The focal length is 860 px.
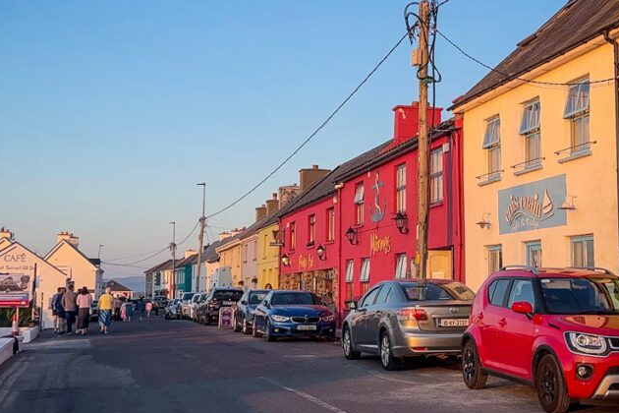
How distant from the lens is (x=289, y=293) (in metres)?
26.2

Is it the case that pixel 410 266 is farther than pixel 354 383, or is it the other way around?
pixel 410 266

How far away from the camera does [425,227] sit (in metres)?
18.7

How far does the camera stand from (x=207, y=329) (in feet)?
111

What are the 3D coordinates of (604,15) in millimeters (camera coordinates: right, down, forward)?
(5944, -3847, 17219)

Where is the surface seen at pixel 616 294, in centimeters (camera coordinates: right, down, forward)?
(382, 109, 1073)

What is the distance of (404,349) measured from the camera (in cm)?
1450

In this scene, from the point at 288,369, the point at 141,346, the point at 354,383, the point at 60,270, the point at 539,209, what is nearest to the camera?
the point at 354,383

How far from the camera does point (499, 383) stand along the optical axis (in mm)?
12576

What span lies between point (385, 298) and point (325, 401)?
17.5ft

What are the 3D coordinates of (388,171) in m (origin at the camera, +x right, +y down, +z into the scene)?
(2.64, -1.16, 28.62)

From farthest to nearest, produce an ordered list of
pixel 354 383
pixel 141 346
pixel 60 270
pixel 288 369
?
1. pixel 60 270
2. pixel 141 346
3. pixel 288 369
4. pixel 354 383

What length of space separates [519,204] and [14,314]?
19.2 metres

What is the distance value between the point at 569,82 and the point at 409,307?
625 cm

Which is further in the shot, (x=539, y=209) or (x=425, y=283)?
(x=539, y=209)

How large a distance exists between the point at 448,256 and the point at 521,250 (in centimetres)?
487

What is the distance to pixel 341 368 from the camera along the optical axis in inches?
606

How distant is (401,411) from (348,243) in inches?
936

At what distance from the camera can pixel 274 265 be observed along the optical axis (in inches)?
1979

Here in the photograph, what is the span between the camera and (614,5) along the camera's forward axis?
57.0 feet

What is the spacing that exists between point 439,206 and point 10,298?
1472 cm

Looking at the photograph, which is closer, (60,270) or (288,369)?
(288,369)

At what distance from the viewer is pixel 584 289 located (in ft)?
35.2
